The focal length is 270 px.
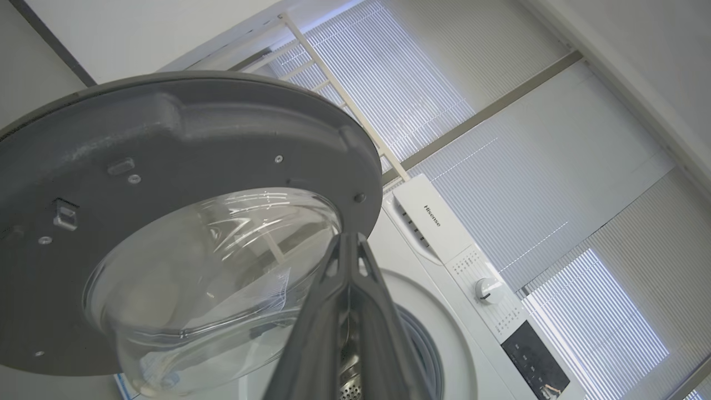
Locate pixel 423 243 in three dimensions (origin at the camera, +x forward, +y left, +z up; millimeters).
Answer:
(516, -132, -95)

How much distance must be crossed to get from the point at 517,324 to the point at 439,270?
17.4 centimetres

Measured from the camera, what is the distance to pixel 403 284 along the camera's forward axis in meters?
0.509

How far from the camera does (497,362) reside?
473 mm

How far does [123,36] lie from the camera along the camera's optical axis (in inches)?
38.51

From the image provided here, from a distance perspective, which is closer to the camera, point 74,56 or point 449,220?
point 449,220

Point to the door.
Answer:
(166, 128)

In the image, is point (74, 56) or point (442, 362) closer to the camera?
point (442, 362)

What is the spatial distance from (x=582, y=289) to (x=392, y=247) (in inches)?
43.60

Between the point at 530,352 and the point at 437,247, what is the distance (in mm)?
255

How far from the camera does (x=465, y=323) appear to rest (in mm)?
490

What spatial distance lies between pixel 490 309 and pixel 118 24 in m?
1.502

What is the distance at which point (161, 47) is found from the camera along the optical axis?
1035mm

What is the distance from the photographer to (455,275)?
1.650 ft

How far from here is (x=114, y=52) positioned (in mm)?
987

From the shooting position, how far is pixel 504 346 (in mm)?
482

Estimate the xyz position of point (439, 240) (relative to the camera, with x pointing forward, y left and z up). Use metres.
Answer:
(0.513, -0.161, -0.089)
